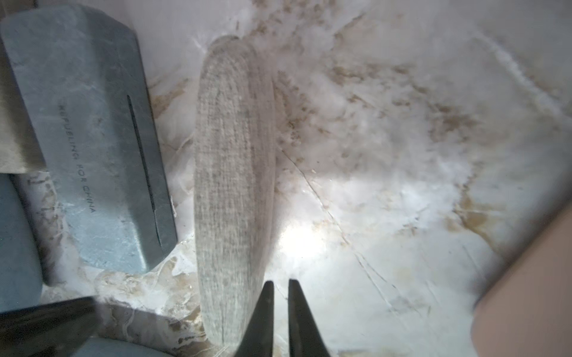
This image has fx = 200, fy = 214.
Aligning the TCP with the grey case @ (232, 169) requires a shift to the left.
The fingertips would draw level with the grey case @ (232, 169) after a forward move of 12 millimeters.
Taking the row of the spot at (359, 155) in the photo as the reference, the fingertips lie below it.
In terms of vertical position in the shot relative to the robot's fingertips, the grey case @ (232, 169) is further up.
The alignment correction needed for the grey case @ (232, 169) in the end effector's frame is 21 millimeters to the left and 54 millimeters up.
